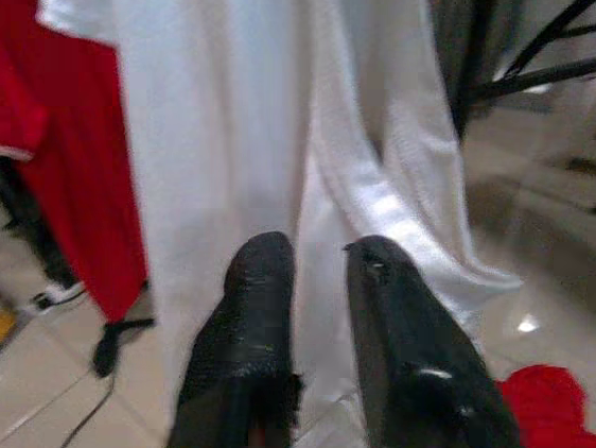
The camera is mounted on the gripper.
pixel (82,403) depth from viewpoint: 0.840 m
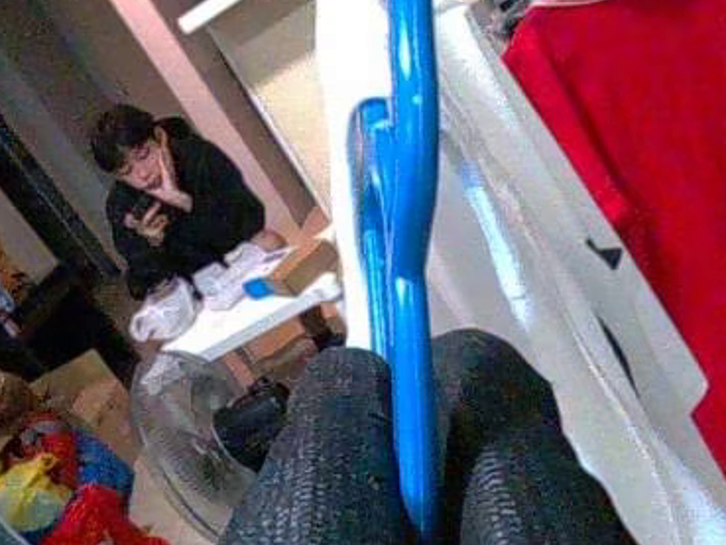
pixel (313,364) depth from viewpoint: 0.089 m
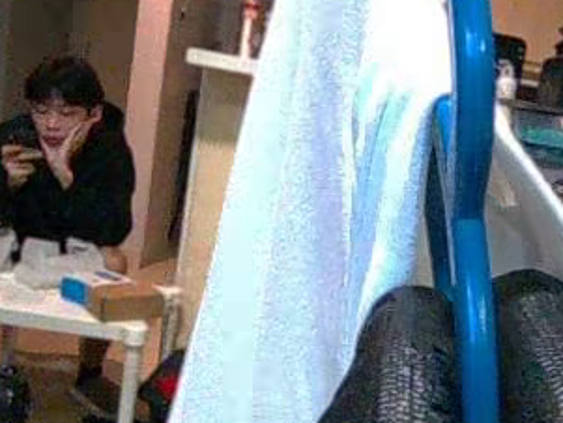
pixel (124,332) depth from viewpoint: 1.519 m
